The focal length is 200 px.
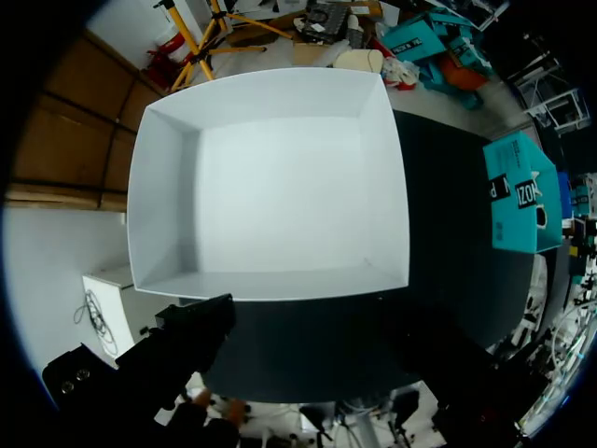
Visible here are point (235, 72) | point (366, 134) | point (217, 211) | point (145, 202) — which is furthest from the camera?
point (235, 72)

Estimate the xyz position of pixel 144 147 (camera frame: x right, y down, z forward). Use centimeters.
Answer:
(-26.0, -13.3, 22.0)

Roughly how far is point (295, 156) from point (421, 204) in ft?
0.87

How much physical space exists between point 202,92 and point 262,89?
0.307 feet

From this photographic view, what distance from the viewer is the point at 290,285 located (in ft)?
0.84

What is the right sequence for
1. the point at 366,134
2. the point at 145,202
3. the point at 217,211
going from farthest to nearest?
1. the point at 217,211
2. the point at 366,134
3. the point at 145,202

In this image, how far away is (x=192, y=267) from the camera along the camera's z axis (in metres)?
0.34

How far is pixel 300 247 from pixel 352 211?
0.365 ft

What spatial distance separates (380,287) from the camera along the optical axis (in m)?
0.21

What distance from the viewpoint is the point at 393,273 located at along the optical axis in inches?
9.55

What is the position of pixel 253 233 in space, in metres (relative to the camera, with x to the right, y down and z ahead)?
(-0.090, 0.008, 0.341)

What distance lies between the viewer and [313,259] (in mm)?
344

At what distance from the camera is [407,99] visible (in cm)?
111.7

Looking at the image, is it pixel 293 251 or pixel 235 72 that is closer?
pixel 293 251

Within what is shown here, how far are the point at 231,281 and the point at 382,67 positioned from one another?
1511mm

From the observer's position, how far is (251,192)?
0.34 m

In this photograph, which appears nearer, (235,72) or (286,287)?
(286,287)

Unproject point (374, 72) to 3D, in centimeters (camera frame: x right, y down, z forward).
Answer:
(45.5, -101.2, 91.3)

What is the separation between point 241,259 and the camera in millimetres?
342

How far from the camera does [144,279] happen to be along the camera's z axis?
225mm

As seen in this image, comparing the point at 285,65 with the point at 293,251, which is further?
the point at 285,65

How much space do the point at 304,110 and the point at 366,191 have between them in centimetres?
18.9

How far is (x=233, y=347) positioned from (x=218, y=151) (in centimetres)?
40.3
